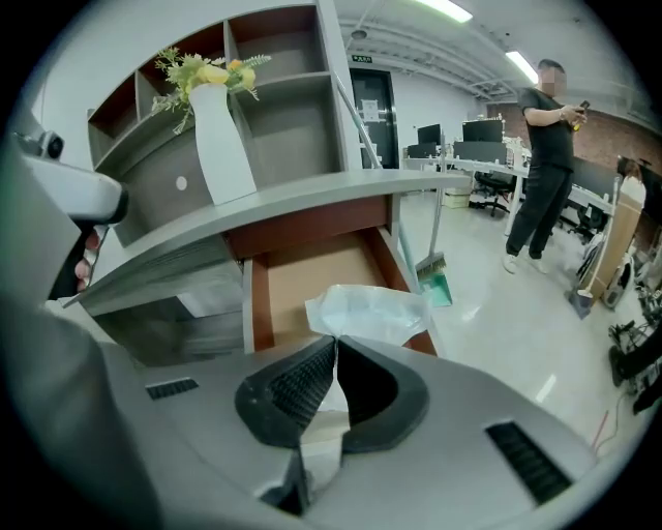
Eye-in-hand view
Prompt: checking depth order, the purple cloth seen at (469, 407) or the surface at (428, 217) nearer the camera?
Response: I don't see the purple cloth anywhere in the frame.

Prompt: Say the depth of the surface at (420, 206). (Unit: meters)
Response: The camera is separated from the surface at (420, 206) by 2.40 m.

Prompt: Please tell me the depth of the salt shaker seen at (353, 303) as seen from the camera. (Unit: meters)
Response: I can't answer that: there isn't a salt shaker in the photo.

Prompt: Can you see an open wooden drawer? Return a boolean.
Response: true

